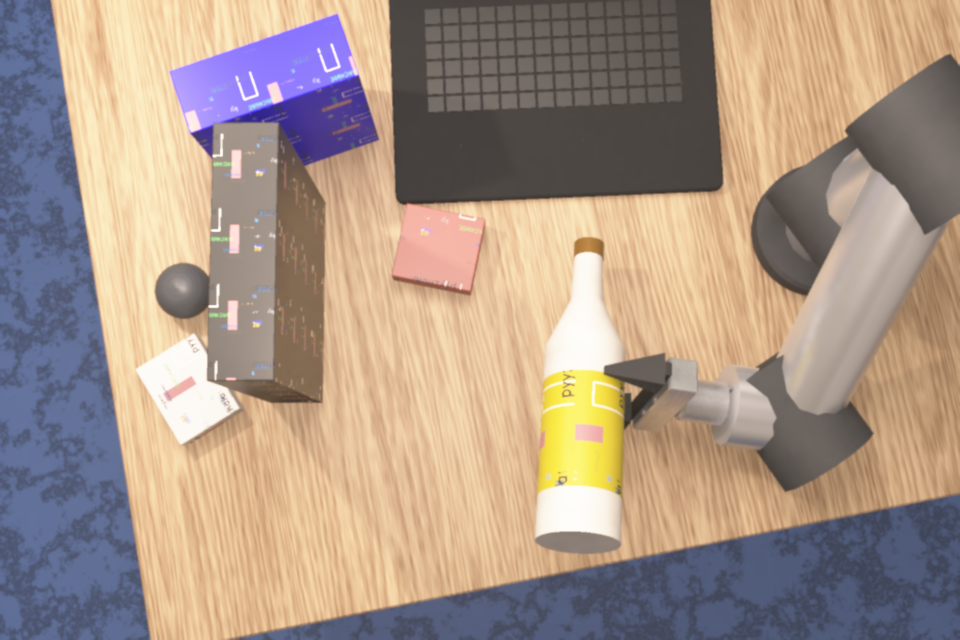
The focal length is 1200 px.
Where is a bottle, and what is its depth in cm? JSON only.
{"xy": [582, 420], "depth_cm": 106.3}
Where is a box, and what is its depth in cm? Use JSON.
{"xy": [188, 391], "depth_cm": 118.7}
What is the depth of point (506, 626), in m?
1.90
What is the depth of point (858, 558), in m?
1.91
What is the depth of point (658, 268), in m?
1.23
